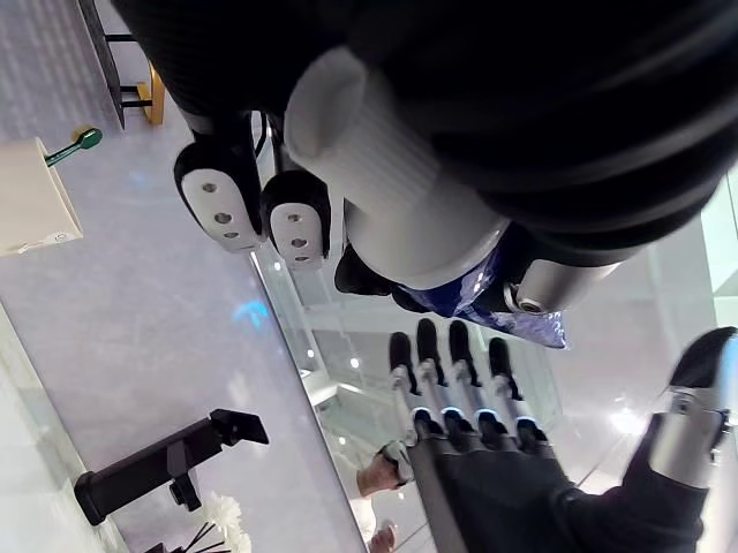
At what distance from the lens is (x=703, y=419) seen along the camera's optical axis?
0.220 metres

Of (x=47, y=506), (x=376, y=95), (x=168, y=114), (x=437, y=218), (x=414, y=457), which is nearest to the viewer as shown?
(x=376, y=95)

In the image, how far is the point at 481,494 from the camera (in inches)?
7.62

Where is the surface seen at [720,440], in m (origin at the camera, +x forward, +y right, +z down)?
(0.215, 0.217, 0.095)

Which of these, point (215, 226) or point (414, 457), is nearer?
point (215, 226)

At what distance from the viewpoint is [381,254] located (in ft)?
0.268

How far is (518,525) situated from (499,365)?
0.092 meters

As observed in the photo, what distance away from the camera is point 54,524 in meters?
0.354

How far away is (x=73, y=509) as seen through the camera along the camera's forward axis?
38.7 cm

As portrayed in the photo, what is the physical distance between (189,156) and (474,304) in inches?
3.70

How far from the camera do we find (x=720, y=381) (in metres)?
0.227

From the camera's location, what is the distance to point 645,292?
1.224 metres

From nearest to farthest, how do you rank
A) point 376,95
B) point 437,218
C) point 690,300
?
point 376,95 → point 437,218 → point 690,300

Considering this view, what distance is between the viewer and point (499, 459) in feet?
0.691

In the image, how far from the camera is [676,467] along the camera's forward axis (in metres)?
0.215

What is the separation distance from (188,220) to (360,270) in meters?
0.477

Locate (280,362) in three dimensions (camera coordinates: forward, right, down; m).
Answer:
(0.568, -0.159, 0.120)

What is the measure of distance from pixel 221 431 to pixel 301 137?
0.533 metres

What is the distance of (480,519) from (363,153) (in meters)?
0.200

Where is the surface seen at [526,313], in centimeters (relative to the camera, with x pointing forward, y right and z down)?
(11.6, 5.0, 0.8)

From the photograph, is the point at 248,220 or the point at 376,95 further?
the point at 248,220

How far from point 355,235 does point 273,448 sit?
1.823ft
